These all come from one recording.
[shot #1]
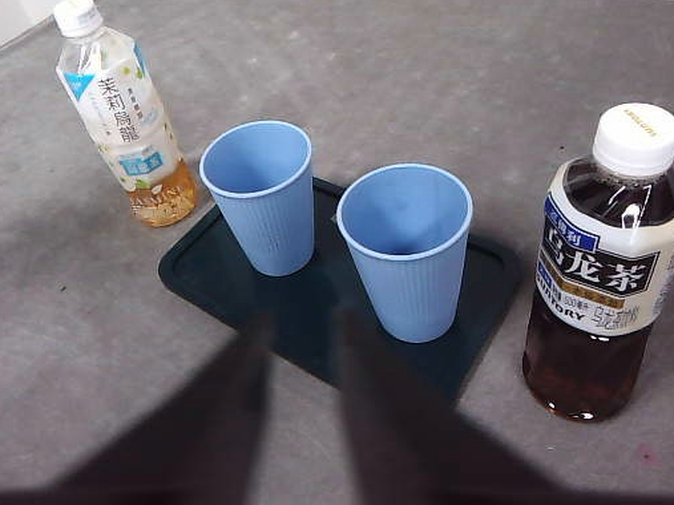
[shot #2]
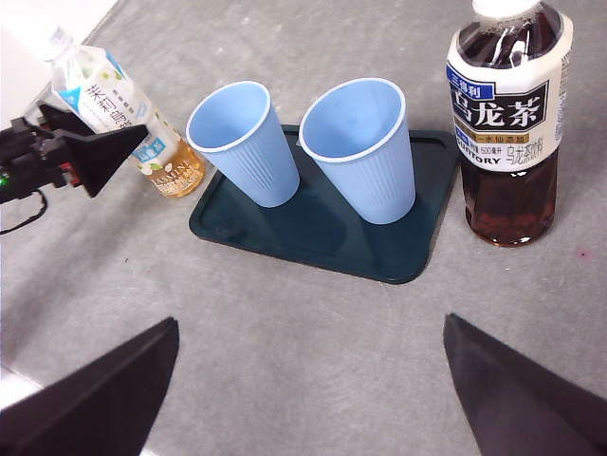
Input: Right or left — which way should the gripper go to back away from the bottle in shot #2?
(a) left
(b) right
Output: a
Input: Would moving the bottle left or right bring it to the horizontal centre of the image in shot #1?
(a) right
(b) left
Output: b
